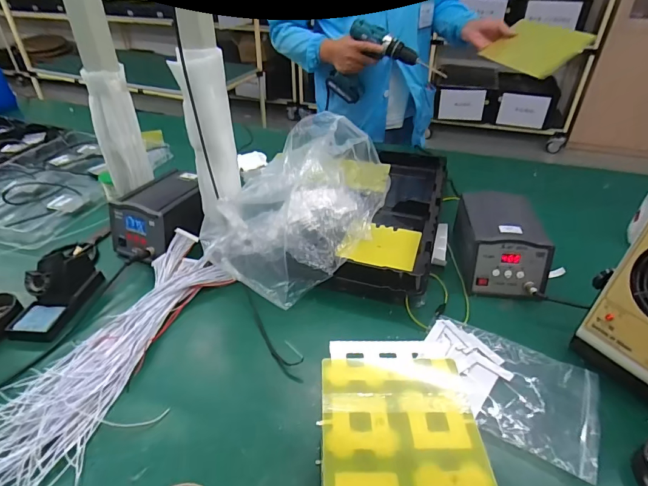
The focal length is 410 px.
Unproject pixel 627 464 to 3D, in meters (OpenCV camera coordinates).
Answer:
(0.346, 0.253, 0.465)

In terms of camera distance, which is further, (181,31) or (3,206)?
(3,206)

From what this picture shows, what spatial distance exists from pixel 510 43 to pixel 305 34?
52.6 centimetres

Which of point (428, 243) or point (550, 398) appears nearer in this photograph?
point (550, 398)

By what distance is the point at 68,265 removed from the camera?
25.54 inches

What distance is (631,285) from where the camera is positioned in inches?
19.88

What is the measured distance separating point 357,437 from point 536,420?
27.7cm

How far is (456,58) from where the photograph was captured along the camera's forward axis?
240.5cm

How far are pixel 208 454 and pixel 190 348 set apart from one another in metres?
0.206

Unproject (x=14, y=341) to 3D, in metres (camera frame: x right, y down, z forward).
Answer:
(-0.468, 0.150, 0.620)

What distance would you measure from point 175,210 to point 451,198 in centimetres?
55.2

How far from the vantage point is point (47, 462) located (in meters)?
0.461

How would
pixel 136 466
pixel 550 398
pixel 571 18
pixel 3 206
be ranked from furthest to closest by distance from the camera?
1. pixel 571 18
2. pixel 3 206
3. pixel 550 398
4. pixel 136 466

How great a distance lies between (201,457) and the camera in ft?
1.573

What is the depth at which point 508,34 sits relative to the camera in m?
1.007

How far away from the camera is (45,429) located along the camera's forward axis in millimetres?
486

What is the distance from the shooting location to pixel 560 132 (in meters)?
2.388

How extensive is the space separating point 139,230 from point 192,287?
0.163 metres

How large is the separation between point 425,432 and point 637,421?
349mm

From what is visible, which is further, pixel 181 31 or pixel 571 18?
pixel 571 18

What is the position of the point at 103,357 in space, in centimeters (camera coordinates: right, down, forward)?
(-30.0, 15.5, 55.7)

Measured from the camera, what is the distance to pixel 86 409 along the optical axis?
1.658 ft

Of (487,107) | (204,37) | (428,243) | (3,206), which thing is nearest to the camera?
(204,37)
